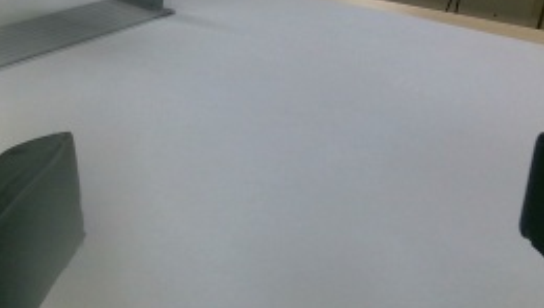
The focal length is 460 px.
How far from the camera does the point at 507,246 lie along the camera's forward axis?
19.9 centimetres

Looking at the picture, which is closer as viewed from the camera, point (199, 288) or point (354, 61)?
point (199, 288)

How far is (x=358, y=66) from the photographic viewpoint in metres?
0.349

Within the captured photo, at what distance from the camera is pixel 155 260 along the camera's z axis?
191 millimetres

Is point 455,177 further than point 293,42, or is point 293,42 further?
point 293,42

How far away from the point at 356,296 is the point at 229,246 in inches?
2.21

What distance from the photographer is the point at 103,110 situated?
0.964 feet

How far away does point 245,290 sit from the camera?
0.180 meters

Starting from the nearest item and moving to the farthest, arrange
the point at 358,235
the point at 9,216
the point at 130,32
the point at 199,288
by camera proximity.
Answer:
the point at 9,216, the point at 199,288, the point at 358,235, the point at 130,32

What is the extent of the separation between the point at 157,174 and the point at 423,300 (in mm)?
139

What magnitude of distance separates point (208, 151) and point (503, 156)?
16.2cm

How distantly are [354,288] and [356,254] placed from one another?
17mm

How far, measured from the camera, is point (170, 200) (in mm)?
222

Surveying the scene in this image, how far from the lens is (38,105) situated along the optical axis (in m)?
0.297

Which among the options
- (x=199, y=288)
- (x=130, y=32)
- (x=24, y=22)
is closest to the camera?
(x=199, y=288)

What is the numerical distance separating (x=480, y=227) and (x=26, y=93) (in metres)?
0.294

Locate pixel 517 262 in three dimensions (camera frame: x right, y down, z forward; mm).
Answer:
(100, 44, 191)

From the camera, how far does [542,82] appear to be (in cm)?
32.6

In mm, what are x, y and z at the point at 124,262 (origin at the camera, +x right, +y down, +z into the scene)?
(-61, 45, 191)

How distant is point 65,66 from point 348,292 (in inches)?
11.26

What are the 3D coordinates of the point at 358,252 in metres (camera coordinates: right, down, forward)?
(0.036, 0.041, 0.196)

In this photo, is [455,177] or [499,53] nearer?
[455,177]

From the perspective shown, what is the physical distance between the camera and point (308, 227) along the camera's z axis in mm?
208
